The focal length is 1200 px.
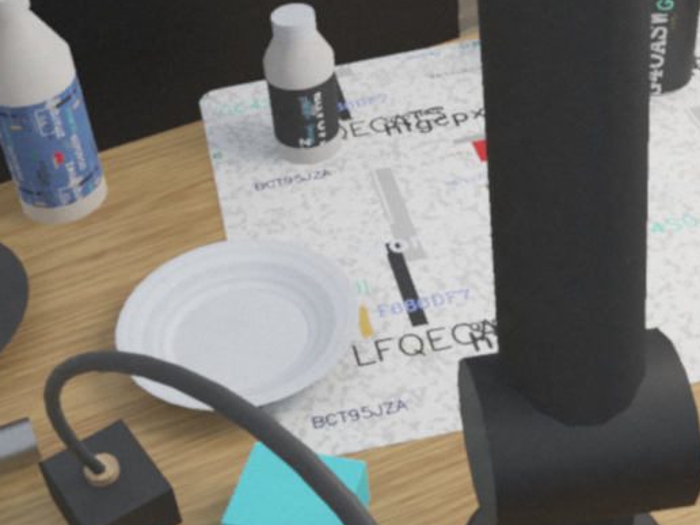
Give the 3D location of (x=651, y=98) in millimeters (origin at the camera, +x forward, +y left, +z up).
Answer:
(918, -225, 123)

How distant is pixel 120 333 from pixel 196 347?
0.160 feet

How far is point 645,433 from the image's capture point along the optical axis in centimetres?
48.6

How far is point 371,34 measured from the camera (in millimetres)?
1357

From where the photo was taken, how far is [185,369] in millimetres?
350

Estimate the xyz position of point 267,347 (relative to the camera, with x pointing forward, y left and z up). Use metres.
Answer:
(0.747, 0.051, -0.053)

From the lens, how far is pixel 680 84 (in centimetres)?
91.3

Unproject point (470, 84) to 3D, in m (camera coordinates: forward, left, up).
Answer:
(0.954, -0.094, 0.140)

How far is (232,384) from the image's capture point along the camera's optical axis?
0.73m

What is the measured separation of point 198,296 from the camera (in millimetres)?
784

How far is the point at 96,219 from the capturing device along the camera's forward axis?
2.848 feet

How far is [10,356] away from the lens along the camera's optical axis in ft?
2.52

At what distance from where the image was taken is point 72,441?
0.59 metres
